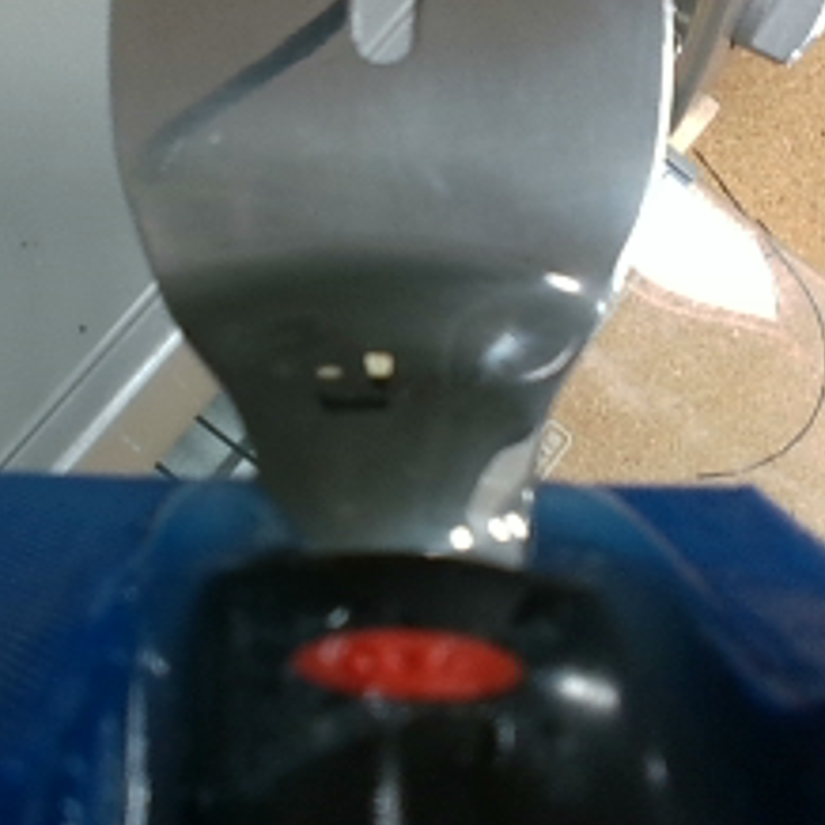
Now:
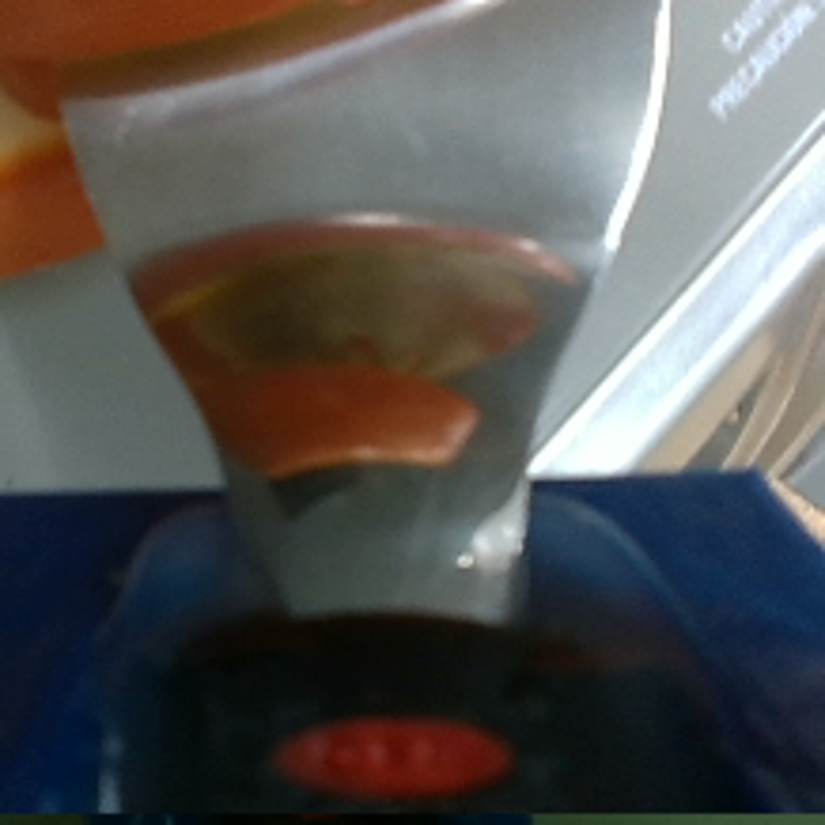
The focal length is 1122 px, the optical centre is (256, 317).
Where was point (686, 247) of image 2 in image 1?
out of view
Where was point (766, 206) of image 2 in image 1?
out of view
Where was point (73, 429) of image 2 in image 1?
out of view
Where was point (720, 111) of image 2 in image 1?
out of view
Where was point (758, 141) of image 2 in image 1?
out of view
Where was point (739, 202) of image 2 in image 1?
out of view
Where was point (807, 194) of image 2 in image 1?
out of view
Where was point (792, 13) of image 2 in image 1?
out of view
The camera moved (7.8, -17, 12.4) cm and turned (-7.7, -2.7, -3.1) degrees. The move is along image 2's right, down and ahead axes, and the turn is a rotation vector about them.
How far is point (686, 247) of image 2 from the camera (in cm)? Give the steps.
Same point in image 1: out of view, so can't triangulate
Depth ≈ 13.9 cm
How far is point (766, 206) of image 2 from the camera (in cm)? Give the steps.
Same point in image 1: out of view, so can't triangulate
Depth ≈ 14.1 cm
